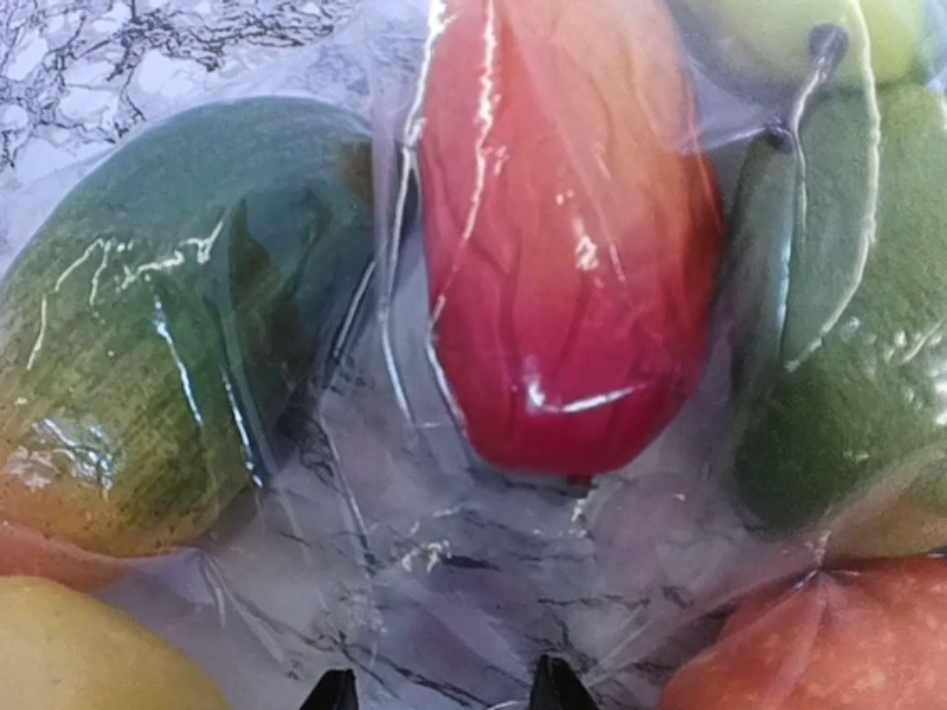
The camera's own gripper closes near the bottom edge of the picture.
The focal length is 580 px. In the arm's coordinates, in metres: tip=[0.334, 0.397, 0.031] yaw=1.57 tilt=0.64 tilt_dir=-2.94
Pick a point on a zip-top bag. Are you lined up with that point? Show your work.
Zip-top bag: at (409, 556)
Where the gripper would land, going straight down: (456, 659)
Error right in the image ≈ -0.010 m
Error up in the image ≈ 0.022 m
Image right, in the arm's axes = (cos(yaw), sin(yaw)) = (cos(1.57), sin(1.57)) = (0.001, 1.000)
Image up, in the arm's axes = (-sin(yaw), cos(yaw)) = (-1.000, 0.001)
Move = error right × image right + error up × image up = -0.010 × (0.001, 1.000) + 0.022 × (-1.000, 0.001) = (-0.022, -0.010) m
Target = tip + move = (0.334, 0.397) + (-0.022, -0.010) = (0.312, 0.387) m
Distance to move = √((-0.022)² + (-0.010)²) = 0.024 m
Lined up (within 0.02 m)? 0.024 ≥ 0.02, so no
